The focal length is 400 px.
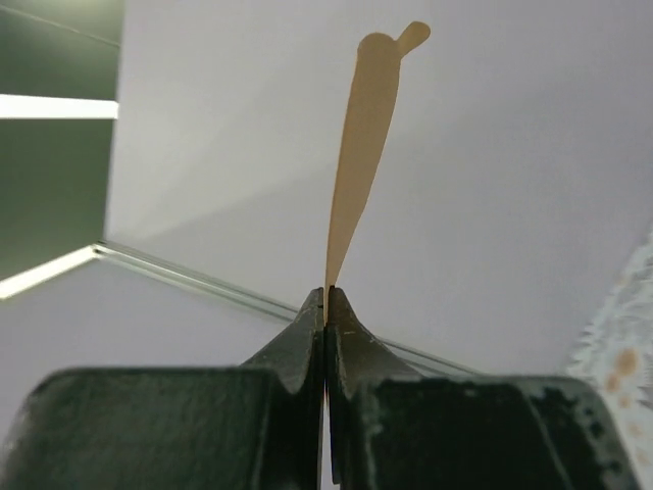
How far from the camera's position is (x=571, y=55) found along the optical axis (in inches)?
22.54

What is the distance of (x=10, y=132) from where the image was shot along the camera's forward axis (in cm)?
84.0

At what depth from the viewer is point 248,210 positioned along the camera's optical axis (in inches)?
29.19

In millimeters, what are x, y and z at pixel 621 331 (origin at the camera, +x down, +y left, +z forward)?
(132, -450, 615)

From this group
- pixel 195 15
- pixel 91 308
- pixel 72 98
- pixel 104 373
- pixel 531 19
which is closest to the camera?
pixel 104 373

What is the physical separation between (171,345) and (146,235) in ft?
0.83

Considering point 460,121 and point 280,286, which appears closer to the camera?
point 460,121

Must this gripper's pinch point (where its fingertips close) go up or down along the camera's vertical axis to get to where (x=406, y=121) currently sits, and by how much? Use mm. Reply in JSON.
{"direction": "up", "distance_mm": 220}

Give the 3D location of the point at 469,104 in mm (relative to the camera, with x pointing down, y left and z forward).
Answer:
(-220, -213, 619)

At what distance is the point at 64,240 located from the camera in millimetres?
914

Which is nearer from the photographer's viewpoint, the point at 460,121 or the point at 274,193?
the point at 460,121

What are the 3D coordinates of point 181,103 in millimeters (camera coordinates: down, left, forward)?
(-249, 264, 693)

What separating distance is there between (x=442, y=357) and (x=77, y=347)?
25.16 inches

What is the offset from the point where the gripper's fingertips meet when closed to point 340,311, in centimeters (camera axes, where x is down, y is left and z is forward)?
(0.0, -0.4, -3.0)

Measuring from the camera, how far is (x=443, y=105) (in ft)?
2.05

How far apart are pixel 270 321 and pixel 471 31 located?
1.953 ft

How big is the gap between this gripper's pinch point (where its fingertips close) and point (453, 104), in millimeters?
565

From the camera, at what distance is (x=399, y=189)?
682 mm

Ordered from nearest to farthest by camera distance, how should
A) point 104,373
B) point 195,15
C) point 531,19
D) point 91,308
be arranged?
point 104,373 < point 531,19 < point 195,15 < point 91,308

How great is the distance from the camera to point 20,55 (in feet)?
2.57

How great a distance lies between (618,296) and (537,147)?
28.0 centimetres

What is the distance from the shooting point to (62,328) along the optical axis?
654mm

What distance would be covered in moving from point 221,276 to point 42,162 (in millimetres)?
478

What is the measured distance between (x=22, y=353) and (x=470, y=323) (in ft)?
2.43

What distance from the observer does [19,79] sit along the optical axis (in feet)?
2.62

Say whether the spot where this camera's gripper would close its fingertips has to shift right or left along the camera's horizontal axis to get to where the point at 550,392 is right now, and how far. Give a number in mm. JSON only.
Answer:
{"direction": "right", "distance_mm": 20}

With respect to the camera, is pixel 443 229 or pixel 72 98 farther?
pixel 72 98
